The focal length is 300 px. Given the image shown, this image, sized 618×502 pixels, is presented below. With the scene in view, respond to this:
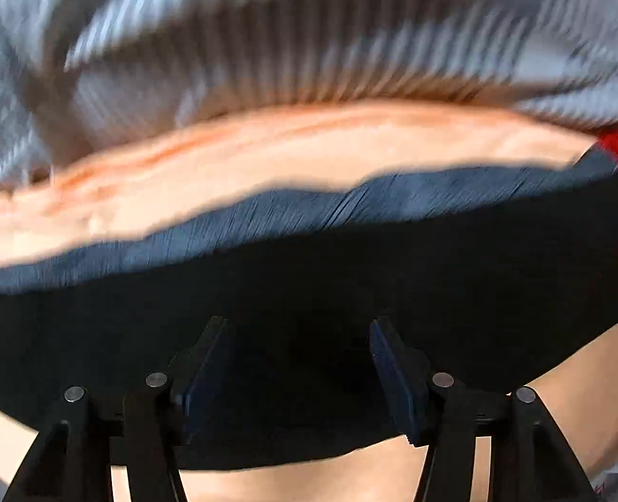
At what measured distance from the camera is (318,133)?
0.205m

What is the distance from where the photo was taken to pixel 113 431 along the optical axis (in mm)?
60

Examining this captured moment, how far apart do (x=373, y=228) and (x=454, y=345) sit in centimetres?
9.9

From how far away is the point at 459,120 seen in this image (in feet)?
0.643

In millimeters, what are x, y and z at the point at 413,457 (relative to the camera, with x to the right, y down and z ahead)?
(75, 146, 162)

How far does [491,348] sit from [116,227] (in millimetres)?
317

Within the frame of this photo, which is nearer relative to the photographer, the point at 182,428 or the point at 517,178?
the point at 182,428

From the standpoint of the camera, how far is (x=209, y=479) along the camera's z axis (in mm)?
166

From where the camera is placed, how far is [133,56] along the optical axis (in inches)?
4.40

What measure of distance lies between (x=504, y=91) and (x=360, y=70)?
106 millimetres

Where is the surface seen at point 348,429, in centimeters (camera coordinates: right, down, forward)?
(2.7, 11.7, 16.7)

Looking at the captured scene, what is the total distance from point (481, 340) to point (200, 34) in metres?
0.250

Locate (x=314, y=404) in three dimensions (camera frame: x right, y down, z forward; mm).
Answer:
(4, 98, 171)

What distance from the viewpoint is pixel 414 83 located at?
15.5 centimetres

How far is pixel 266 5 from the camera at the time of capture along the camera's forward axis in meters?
0.097

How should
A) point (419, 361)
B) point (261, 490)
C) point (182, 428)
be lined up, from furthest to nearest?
point (261, 490), point (419, 361), point (182, 428)

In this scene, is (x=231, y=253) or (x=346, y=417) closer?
(x=346, y=417)

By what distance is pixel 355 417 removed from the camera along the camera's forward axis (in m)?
0.168

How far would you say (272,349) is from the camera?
0.183 metres

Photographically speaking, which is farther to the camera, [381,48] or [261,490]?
[261,490]

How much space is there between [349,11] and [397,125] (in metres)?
0.110

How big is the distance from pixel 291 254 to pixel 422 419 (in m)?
0.148

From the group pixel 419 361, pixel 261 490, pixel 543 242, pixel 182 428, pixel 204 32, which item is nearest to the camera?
pixel 182 428
